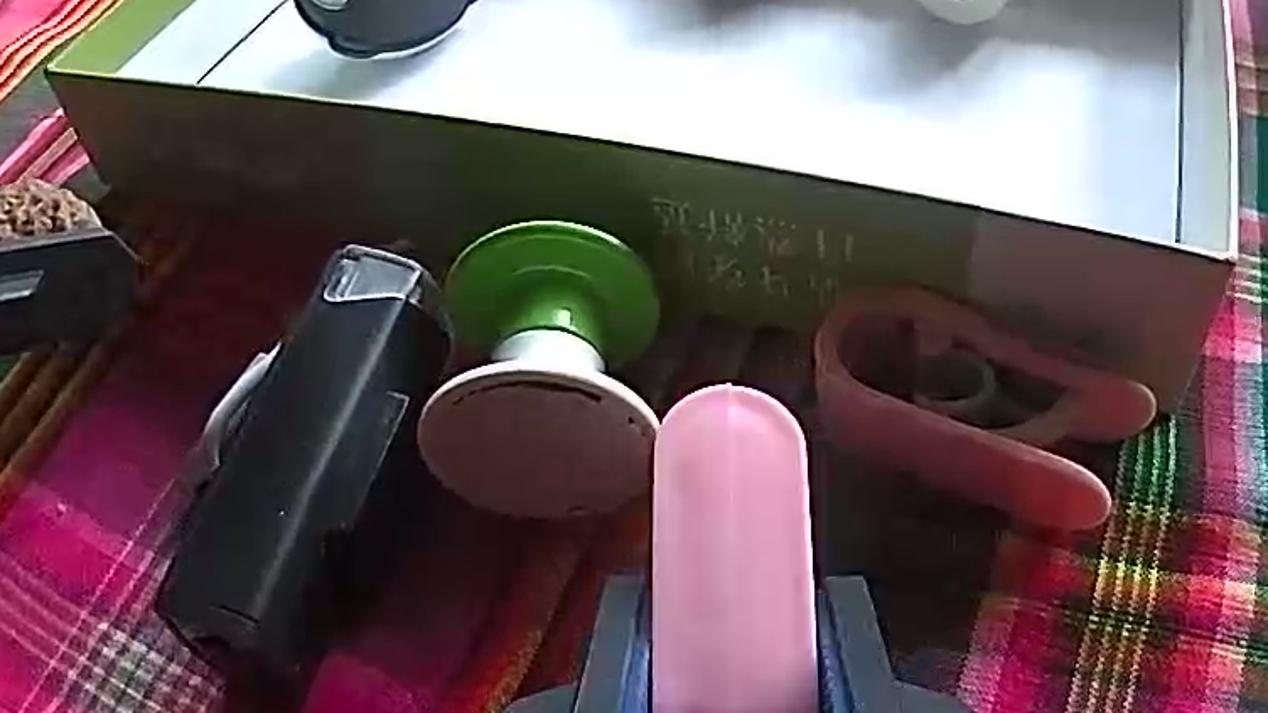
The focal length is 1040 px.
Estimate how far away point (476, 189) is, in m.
0.170
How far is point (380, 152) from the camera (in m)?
0.172
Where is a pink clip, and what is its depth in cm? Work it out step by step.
Pixel: (919, 380)
Opposite edges: (936, 485), (1004, 333)
Size in the image = √((1004 − 936)² + (485 − 333)²) = 167 px
Real size ≈ 2.4 cm
Distance from the camera = focal length × real size ÷ size in the image = 1040 × 2.4 ÷ 167 = 14.9 cm
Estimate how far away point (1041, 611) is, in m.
0.137
